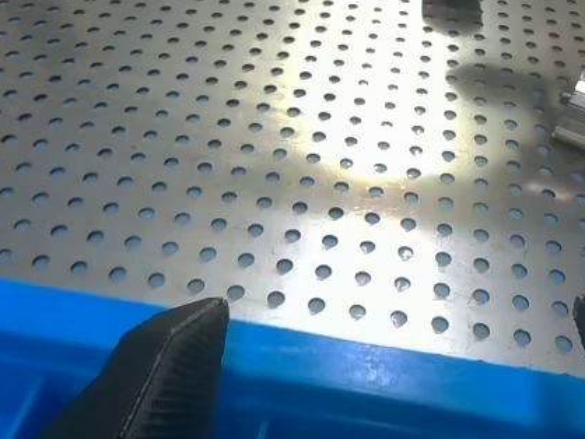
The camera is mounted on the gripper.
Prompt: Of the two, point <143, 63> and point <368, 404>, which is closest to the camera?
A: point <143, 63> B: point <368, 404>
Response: B

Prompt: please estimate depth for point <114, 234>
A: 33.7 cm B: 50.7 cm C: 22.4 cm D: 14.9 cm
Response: C

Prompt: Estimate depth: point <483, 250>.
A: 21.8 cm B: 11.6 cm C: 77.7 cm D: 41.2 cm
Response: A

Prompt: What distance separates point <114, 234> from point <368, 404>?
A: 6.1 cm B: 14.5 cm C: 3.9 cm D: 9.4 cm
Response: B

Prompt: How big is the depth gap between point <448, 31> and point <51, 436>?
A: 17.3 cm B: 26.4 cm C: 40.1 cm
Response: B

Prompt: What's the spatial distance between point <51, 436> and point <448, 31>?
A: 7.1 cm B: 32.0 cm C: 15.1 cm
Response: B

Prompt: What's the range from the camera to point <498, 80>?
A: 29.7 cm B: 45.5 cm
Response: A

